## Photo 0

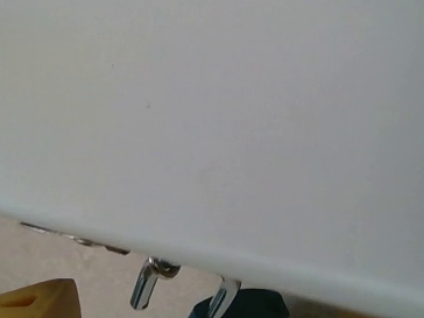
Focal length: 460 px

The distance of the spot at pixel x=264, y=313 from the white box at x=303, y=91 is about 9cm.
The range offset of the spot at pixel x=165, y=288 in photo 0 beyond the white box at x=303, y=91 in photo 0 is 12cm.
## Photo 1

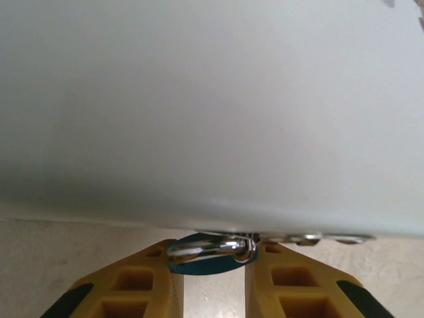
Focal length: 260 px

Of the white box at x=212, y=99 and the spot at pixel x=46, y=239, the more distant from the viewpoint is the spot at pixel x=46, y=239.
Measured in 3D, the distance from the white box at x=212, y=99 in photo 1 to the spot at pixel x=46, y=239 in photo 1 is 9cm.
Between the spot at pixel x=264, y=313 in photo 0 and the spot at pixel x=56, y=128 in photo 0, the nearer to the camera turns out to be the spot at pixel x=56, y=128 in photo 0.
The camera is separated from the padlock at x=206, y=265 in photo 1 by 7cm.
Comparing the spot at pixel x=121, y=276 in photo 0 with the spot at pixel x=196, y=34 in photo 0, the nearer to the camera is the spot at pixel x=196, y=34 in photo 0.
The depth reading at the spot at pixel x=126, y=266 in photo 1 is 7cm.
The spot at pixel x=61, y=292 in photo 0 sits 9cm from the camera.
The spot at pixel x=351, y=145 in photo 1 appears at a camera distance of 7cm.
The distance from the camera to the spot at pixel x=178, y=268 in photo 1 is 7cm.
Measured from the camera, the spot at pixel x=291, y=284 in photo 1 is 7cm away.
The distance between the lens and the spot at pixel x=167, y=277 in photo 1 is 7cm.
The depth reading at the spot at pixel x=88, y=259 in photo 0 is 19cm.
